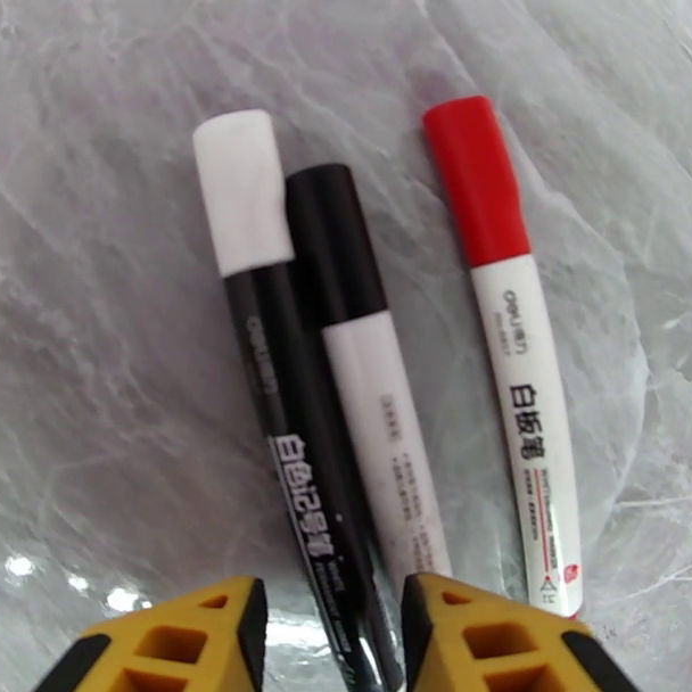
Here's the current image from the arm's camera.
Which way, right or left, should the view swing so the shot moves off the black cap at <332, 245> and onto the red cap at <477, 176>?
right

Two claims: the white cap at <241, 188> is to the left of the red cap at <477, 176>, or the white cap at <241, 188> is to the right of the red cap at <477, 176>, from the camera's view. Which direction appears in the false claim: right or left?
right

